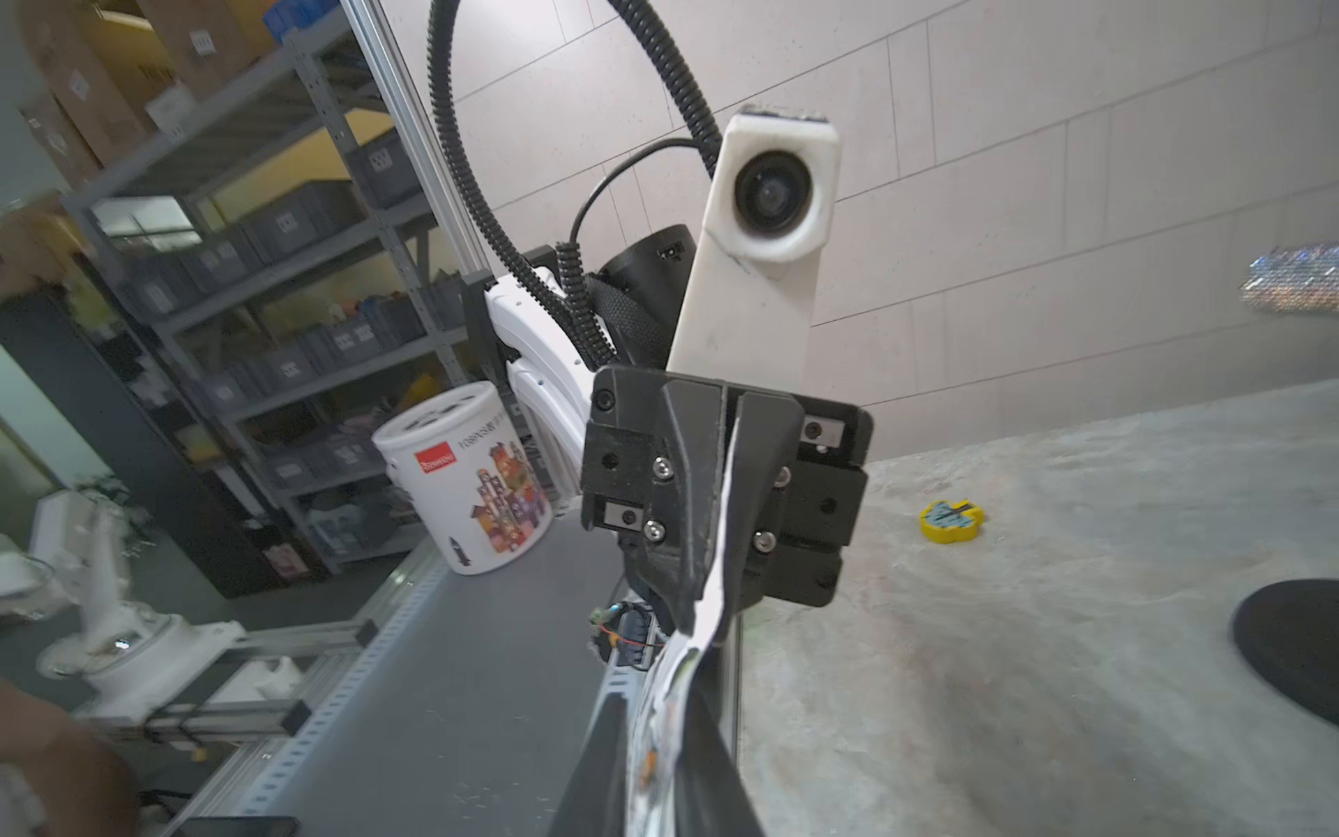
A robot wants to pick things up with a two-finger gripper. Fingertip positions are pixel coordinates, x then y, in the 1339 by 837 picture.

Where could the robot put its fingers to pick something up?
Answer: [[907, 521], [1001, 523]]

